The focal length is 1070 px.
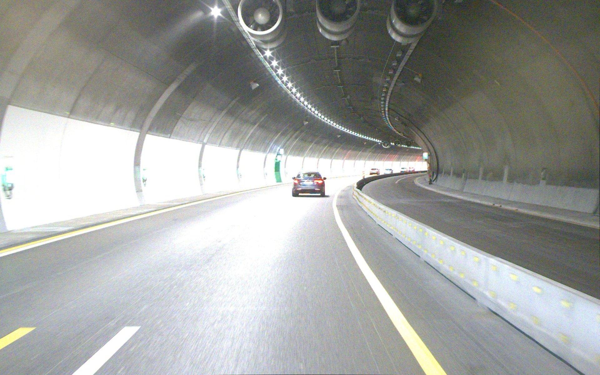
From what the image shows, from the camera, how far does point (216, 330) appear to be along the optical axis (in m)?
10.1

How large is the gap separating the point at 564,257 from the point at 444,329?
9.00 m

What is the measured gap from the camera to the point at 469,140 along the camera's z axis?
72.7 m

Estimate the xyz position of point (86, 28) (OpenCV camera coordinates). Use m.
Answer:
(-5.30, -3.87, 26.85)

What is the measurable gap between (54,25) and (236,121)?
145ft

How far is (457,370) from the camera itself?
807 cm

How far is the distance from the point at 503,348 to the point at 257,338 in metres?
2.18

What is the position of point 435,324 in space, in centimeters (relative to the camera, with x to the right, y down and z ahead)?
(134, 137, 1050)

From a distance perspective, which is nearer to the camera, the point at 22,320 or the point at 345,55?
the point at 22,320

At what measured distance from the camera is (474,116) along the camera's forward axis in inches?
2514

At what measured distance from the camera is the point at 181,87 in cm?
4478

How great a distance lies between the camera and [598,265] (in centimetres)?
1718

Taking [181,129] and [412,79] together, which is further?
[412,79]

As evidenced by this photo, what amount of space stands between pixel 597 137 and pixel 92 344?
98.5ft

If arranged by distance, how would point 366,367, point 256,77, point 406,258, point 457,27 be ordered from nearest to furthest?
point 366,367
point 406,258
point 457,27
point 256,77

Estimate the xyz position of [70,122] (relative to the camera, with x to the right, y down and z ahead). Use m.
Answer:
(-6.59, -1.76, 30.97)

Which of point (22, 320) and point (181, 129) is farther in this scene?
point (181, 129)

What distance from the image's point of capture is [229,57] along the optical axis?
47705mm

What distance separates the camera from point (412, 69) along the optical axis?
210ft

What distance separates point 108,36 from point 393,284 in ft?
57.0

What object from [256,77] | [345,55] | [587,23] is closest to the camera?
[587,23]

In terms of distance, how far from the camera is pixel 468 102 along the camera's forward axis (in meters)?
62.0

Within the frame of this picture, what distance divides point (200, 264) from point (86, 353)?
8.23 metres
